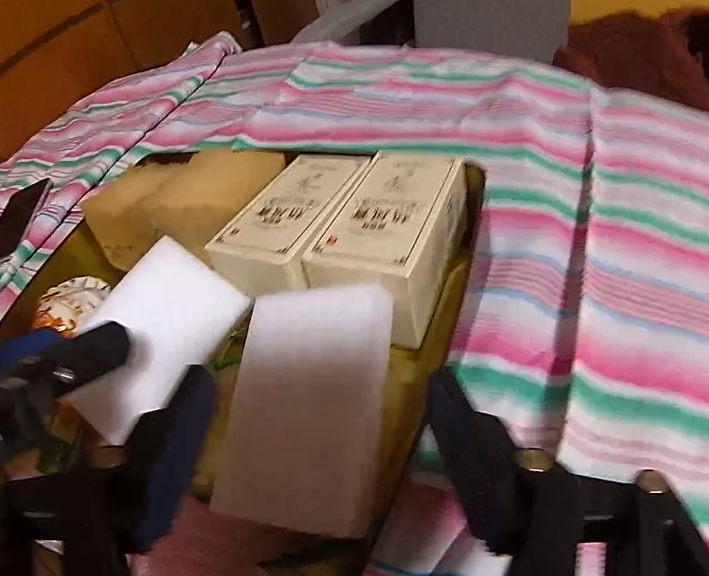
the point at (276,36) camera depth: 115.1 cm.
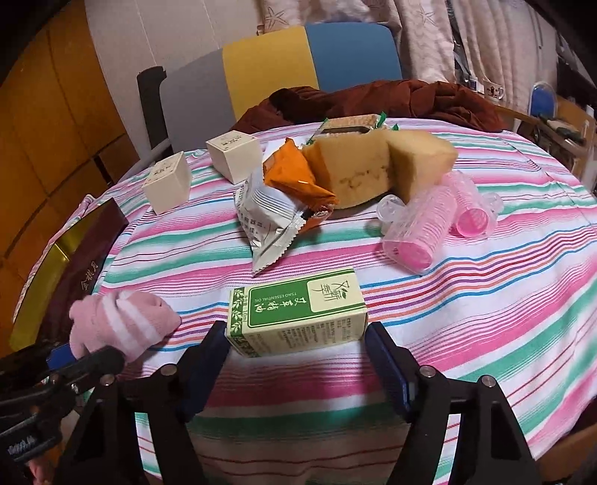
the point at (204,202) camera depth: 26.0 cm.
